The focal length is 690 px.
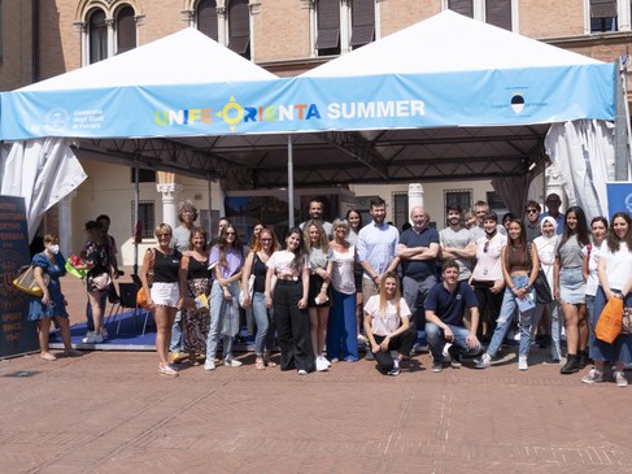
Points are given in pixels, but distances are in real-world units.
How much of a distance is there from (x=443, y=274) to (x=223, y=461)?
11.2 feet

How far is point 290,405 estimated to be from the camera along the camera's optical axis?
6.07m

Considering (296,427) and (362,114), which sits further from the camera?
(362,114)

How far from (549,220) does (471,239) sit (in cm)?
97

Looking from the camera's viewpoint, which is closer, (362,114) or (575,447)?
(575,447)

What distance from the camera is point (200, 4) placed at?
24529 millimetres

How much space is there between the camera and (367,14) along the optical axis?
22.8 meters

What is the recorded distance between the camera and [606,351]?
6.46m

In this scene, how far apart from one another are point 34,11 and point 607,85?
2456 centimetres

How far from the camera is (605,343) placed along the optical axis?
645cm

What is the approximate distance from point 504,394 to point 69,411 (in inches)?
153

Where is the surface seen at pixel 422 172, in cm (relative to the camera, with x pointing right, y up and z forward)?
(240, 146, 1537)

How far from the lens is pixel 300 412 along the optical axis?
5.85 metres

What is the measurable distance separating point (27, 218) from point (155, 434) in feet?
14.4

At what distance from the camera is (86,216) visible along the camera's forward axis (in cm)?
2978

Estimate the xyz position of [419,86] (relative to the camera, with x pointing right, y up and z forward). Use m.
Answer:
(1.15, 1.67, 7.56)

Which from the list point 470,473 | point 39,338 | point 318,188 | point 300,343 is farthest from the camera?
point 318,188

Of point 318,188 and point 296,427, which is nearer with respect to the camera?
point 296,427

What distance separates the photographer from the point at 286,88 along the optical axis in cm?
786

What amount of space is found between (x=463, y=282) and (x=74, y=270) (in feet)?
15.9

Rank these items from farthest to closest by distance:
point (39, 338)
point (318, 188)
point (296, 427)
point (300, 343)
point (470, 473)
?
1. point (318, 188)
2. point (39, 338)
3. point (300, 343)
4. point (296, 427)
5. point (470, 473)

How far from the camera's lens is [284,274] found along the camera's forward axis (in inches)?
290

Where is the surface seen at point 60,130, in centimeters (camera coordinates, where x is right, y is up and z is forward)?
(-307, 128, 841)
